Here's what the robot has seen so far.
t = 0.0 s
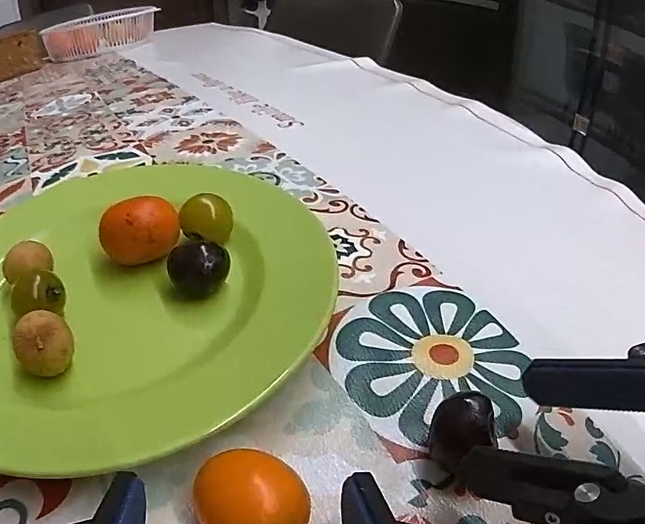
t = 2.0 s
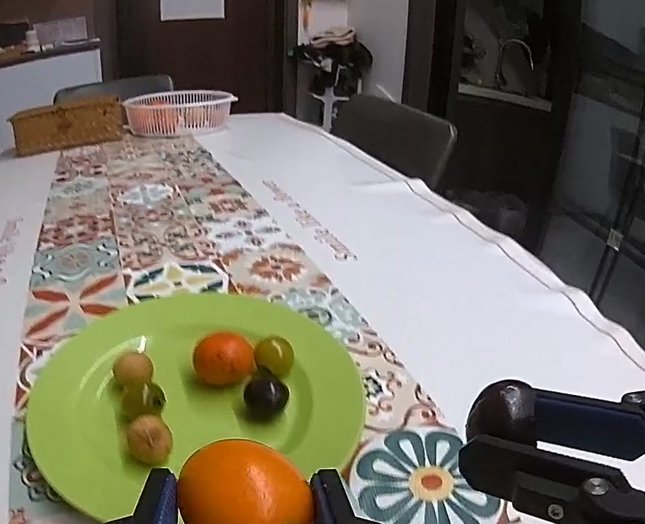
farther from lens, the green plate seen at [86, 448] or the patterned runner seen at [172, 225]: The patterned runner.
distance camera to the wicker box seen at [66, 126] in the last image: 90.6 cm.
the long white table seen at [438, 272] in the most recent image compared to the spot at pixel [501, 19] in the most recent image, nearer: The long white table seen at [438, 272] in the most recent image.
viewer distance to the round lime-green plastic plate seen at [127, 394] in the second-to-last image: 16.0 cm.
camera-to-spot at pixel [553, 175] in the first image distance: 39.1 cm.
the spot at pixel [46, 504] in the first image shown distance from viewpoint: 12.6 cm.
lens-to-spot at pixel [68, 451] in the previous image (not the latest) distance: 12.6 cm.
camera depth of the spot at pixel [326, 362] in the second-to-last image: 19.1 cm.
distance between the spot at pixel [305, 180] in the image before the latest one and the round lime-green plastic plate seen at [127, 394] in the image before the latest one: 20.7 cm.
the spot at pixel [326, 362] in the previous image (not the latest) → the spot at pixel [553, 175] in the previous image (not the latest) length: 31.7 cm.
